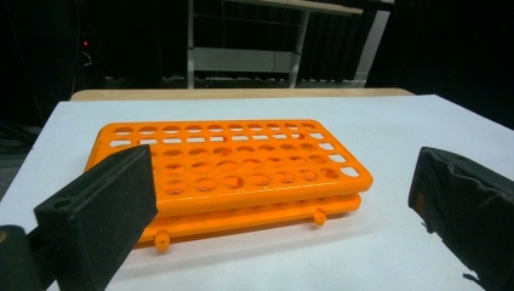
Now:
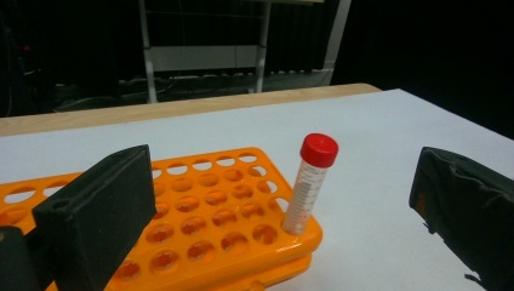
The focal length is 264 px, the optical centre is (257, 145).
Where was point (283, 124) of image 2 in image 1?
[327, 112]
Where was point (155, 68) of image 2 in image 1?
[196, 67]
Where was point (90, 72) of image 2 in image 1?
[138, 67]
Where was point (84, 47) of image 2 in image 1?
[135, 44]
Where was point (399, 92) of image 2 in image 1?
[434, 97]
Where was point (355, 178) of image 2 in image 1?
[393, 158]
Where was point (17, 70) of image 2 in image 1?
[81, 61]
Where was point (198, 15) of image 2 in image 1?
[239, 20]
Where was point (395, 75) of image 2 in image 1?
[430, 87]
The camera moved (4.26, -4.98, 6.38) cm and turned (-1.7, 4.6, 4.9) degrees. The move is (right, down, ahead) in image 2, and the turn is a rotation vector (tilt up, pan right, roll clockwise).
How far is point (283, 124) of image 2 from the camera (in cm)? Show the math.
Same point in image 1: (327, 112)
Lens distortion: small
Without the rotation = (327, 112) rotated by (1.7, -4.6, -4.9) degrees = (302, 100)
Shift in y = 100 - 124 = -24 px
Pixels from centre = 100 - 145 = -45 px
Depth = (focal length · move down - pixels from centre · move ahead) / shift = (264 · (-4.98) - (-45) · 6.38) / (-24) = (-1314.72 - (-287.1)) / (-24) = -1027.62 / (-24) = 42.8 cm
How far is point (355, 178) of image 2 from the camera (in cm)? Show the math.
Same point in image 1: (393, 158)
Lens distortion: small
Without the rotation = (393, 158) rotated by (1.7, -4.6, -4.9) degrees = (367, 139)
Shift in y = 139 - 178 = -39 px
Pixels from centre = 139 - 145 = -6 px
Depth = (focal length · move down - pixels from centre · move ahead) / shift = (264 · (-4.98) - (-6) · 6.38) / (-39) = (-1314.72 - (-38.28)) / (-39) = -1276.44 / (-39) = 32.7 cm
